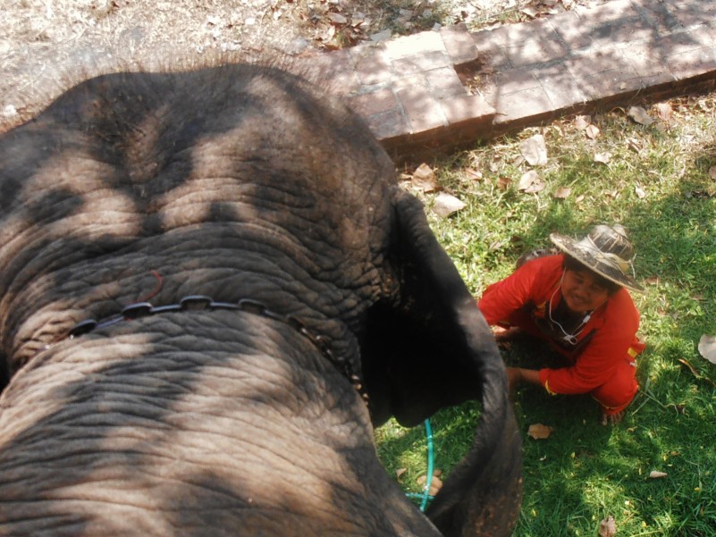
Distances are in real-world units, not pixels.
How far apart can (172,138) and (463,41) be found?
4.08 metres

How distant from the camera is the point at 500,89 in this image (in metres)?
5.67

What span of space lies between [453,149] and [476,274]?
1.03 metres

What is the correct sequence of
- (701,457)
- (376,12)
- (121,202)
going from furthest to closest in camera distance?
(376,12), (701,457), (121,202)

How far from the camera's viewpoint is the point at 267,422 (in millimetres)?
1830

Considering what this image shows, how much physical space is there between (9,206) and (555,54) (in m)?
4.72

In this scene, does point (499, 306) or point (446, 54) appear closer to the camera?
point (499, 306)

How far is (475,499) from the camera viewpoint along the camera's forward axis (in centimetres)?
203

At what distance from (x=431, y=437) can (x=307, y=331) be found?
2515 millimetres

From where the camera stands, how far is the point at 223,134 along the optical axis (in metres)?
2.09

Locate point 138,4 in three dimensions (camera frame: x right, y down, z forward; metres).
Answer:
(-1.77, -2.13, 6.08)

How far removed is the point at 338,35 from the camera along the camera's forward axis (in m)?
6.01

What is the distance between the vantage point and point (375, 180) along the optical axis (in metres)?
2.31

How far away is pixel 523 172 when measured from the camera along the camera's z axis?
5498 mm

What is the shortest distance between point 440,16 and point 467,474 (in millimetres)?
4953

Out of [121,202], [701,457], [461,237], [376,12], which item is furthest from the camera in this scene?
[376,12]

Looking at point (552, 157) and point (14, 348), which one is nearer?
point (14, 348)

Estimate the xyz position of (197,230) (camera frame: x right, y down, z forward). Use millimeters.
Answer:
(-437, -104, 2055)

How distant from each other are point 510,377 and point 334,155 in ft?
9.00

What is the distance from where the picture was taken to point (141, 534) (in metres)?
1.48

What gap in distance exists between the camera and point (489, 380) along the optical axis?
80.5 inches

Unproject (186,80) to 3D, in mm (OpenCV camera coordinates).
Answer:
(-507, -554, 2232)

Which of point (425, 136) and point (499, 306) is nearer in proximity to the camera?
point (499, 306)
